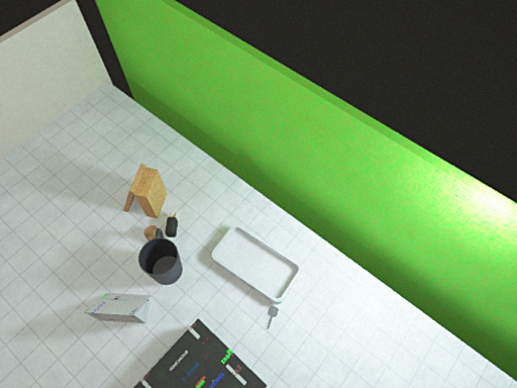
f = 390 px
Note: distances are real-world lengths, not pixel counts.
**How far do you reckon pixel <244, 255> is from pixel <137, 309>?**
Roughly 27.8 centimetres

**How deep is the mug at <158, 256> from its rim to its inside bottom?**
Roughly 10.0 centimetres

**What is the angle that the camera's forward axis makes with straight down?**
Roughly 28 deg

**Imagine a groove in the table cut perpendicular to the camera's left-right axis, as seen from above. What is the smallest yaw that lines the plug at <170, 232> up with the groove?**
Roughly 0 deg

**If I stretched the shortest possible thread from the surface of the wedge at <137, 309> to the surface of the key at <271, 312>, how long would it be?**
Roughly 27.8 centimetres

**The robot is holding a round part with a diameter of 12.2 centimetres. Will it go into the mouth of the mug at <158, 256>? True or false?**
False

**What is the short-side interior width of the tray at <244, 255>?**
Roughly 9.5 centimetres

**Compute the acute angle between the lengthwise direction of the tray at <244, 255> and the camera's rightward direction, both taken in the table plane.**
Roughly 34 deg

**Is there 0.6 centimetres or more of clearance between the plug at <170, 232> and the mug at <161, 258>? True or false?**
True

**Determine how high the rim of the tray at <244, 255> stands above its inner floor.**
Roughly 2.4 centimetres

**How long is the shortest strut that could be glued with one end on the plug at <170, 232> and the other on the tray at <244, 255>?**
Roughly 10.9 centimetres

